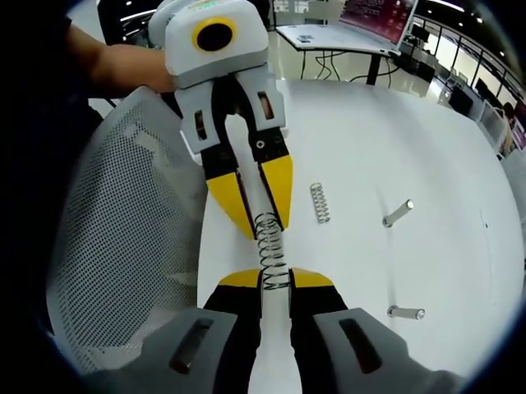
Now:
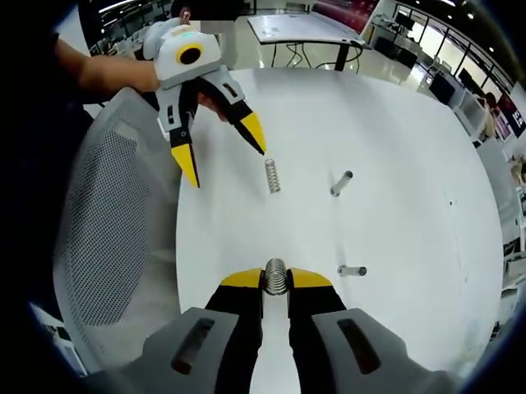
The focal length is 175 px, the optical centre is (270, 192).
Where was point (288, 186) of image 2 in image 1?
[337, 215]
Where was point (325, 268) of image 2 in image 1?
[373, 308]
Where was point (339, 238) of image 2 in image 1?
[389, 274]
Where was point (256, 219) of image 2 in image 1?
[300, 254]
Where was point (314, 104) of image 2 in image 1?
[355, 120]
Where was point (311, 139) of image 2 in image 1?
[357, 160]
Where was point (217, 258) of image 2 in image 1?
hidden
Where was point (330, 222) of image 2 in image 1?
[382, 257]
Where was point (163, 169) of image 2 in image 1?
[186, 186]
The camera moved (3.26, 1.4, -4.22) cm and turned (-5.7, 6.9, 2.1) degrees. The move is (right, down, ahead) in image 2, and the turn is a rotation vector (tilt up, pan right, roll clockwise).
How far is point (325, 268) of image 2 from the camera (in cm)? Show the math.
Match in image 1: (373, 308)
Lens distortion: too large to triangulate
Estimated depth ≈ 21.3 cm
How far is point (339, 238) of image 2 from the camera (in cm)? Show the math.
Match in image 1: (389, 274)
Lens distortion: too large to triangulate
Estimated depth ≈ 23.0 cm
